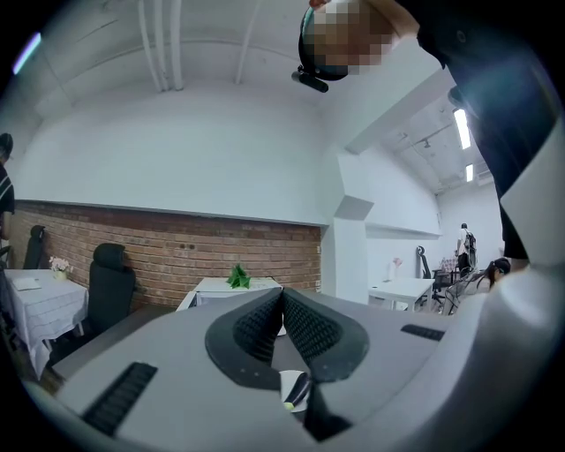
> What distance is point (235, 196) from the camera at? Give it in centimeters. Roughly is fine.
89 cm
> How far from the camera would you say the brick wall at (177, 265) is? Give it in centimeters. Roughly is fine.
77 cm
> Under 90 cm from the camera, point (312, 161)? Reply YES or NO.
NO
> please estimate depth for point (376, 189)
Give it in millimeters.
1635 mm
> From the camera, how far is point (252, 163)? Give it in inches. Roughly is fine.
39 in
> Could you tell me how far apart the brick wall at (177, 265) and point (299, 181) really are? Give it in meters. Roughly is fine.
1.15 m
